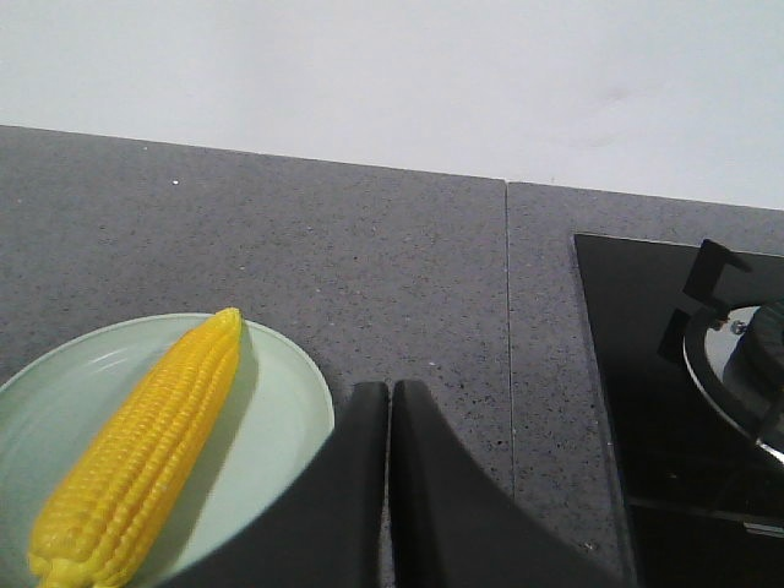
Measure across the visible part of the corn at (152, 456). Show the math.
Real span: about 4.7 cm
Opposite edges: (103, 428), (187, 476)
Span in pixels = sqrt((187 - 103)^2 + (476 - 428)^2) = 97 px
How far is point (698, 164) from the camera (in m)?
0.62
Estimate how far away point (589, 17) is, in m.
0.56
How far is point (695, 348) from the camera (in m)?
0.43
